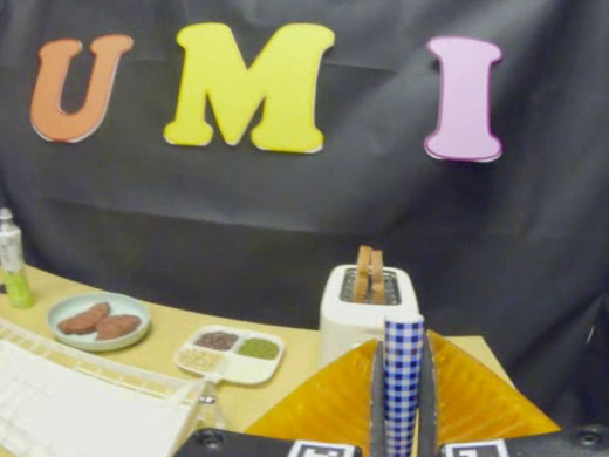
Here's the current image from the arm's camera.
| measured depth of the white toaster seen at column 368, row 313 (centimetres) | 44 |
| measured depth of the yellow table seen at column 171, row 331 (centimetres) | 65 |
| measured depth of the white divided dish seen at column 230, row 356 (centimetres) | 57 |
